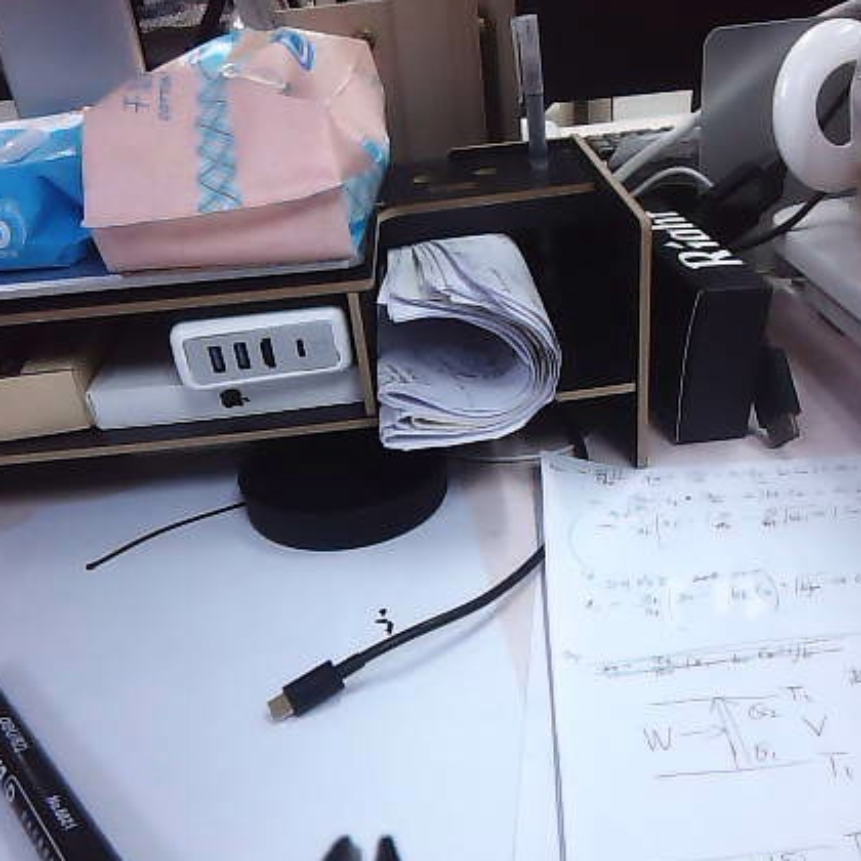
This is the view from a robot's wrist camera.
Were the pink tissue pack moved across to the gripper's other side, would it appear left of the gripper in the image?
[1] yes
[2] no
2
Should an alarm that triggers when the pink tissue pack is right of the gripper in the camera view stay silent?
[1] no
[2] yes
2
